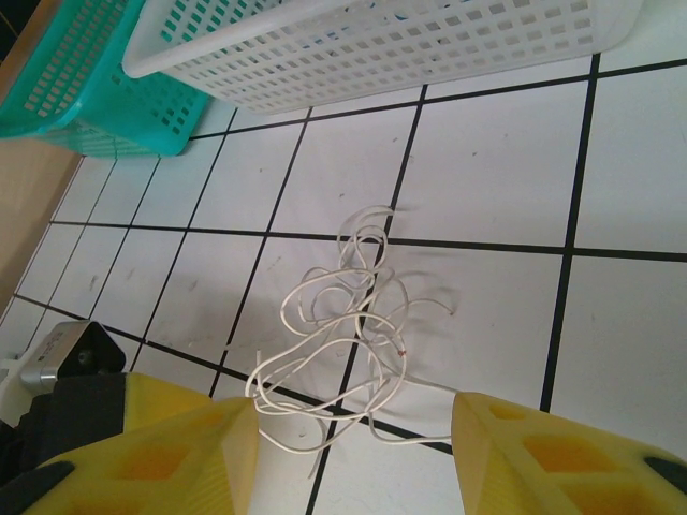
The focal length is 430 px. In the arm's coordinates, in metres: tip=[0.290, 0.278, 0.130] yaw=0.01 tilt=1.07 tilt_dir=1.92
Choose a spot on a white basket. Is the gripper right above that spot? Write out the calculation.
White basket: at (271, 56)
Spot straight below the gripper: (496, 455)
Offset right in the picture ≈ -0.072 m
Offset up in the picture ≈ 0.221 m
Picture right, in the arm's axes = (cos(yaw), sin(yaw)) = (cos(0.01), sin(0.01)) = (1.000, 0.010)
Picture up, in the arm's axes = (-sin(yaw), cos(yaw)) = (-0.010, 1.000)
Move = offset right × picture right + offset up × picture up = -0.072 × (1.000, 0.010) + 0.221 × (-0.010, 1.000) = (-0.074, 0.220) m
Goal = tip + move = (0.290, 0.278) + (-0.074, 0.220) = (0.216, 0.498) m
Length of the move = √((-0.074)² + 0.220²) = 0.232 m
Lined up (within 0.02 m)? 0.232 ≥ 0.02, so no
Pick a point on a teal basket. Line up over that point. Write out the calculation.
Teal basket: at (146, 113)
Spot straight below the gripper: (496, 455)
Offset right in the picture ≈ -0.227 m
Offset up in the picture ≈ 0.278 m
Picture right, in the arm's axes = (cos(yaw), sin(yaw)) = (cos(0.01), sin(0.01)) = (1.000, 0.010)
Picture up, in the arm's axes = (-sin(yaw), cos(yaw)) = (-0.010, 1.000)
Move = offset right × picture right + offset up × picture up = -0.227 × (1.000, 0.010) + 0.278 × (-0.010, 1.000) = (-0.230, 0.276) m
Goal = tip + move = (0.290, 0.278) + (-0.230, 0.276) = (0.060, 0.554) m
Length of the move = √((-0.230)² + 0.276²) = 0.359 m
Lined up before moving (within 0.02 m)? 0.359 ≥ 0.02, so no
